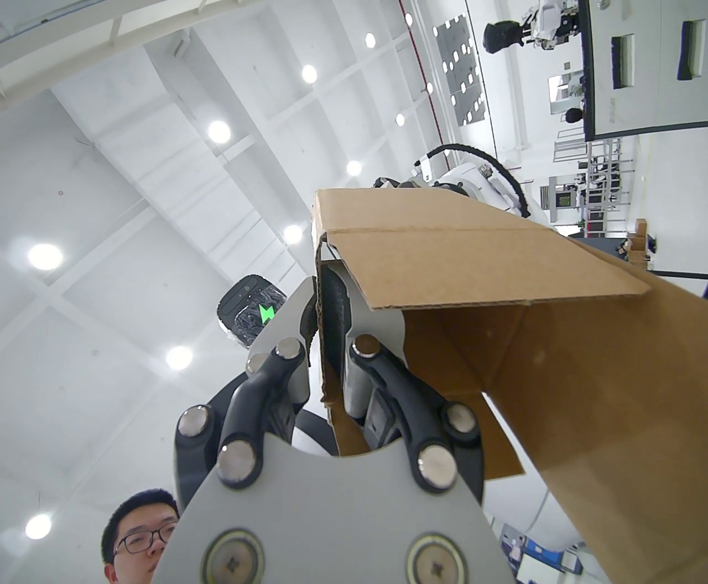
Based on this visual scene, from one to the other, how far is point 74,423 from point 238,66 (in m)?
5.232

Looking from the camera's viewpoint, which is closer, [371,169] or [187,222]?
[187,222]

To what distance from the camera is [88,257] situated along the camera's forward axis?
3020 millimetres

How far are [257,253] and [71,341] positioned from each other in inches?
98.33

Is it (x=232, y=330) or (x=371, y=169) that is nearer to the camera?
(x=232, y=330)

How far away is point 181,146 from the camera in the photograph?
3.017m

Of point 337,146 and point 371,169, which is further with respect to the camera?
point 371,169

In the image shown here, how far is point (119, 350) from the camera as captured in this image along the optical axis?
336.6 centimetres

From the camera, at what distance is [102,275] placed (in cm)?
314.4

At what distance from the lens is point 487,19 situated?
4.899 meters

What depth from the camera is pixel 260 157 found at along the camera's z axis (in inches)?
152.49

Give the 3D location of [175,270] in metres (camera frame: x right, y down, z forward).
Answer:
(-2.185, -0.190, 3.473)

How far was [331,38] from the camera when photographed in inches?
170.15

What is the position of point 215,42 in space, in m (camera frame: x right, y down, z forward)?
(-1.612, -3.130, 3.203)

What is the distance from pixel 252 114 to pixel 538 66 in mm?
5826

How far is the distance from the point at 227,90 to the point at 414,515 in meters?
4.602

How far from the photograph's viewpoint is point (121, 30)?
109.47 inches
